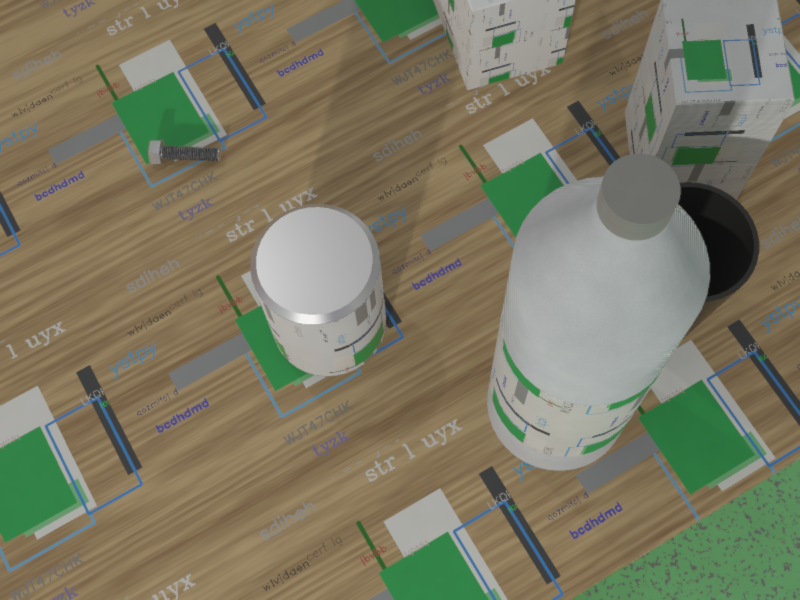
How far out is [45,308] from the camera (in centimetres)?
76.5

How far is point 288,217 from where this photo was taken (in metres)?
0.663

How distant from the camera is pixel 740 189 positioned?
2.494 feet

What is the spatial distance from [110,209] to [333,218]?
0.671 feet

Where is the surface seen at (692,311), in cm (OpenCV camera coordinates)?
(12.7, 0.5, 50.3)

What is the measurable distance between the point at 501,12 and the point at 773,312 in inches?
10.32

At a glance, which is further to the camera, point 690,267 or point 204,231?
point 204,231

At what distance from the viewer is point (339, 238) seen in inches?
25.89

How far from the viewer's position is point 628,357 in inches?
19.73

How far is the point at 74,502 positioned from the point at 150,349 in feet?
0.353

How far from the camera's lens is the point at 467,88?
811 mm

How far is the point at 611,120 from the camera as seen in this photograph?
2.637 feet

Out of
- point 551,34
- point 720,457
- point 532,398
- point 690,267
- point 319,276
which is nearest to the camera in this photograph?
point 690,267

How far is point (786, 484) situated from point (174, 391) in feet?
2.740

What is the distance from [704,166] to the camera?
72.7 centimetres

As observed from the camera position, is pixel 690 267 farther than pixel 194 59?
No

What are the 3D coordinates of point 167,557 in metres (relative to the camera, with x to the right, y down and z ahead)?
(-0.142, 0.157, 0.706)
